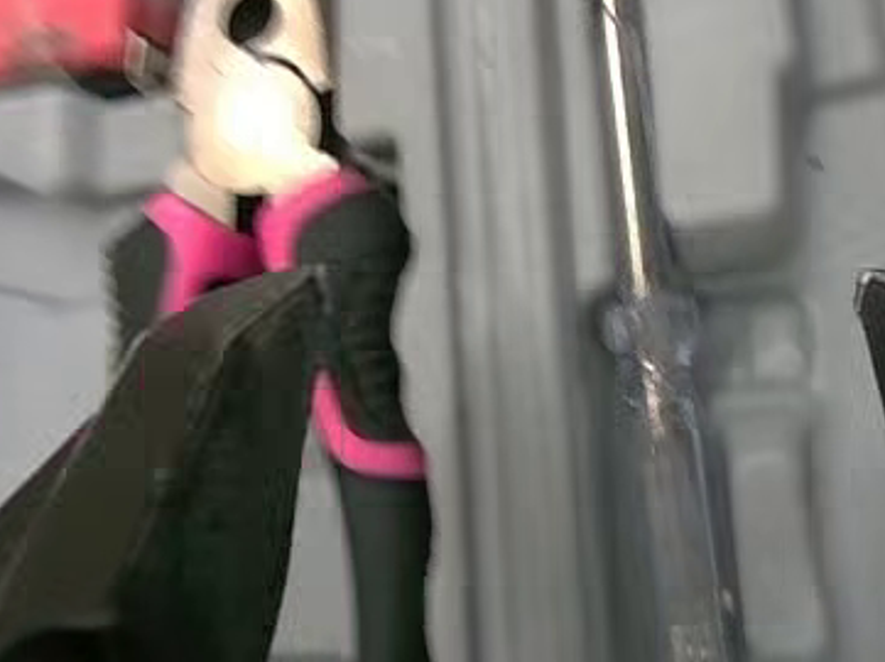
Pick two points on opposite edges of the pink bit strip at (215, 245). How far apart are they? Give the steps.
Physical size ≈ 1.1 cm
Edge pixels: (171, 253), (253, 240)
Size in pixels = √((253 − 171)² + (253 − 240)²) = 83 px
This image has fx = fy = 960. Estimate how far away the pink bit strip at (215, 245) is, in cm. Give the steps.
Depth = focal length × physical size ÷ size in pixels = 960 × 1.1 ÷ 83 = 12.7 cm
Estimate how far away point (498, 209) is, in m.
0.128
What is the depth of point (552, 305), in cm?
12.3
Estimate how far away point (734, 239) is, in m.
0.129
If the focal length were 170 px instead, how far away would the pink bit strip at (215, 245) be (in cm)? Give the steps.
Depth = focal length × physical size ÷ size in pixels = 170 × 1.1 ÷ 83 = 2.3 cm
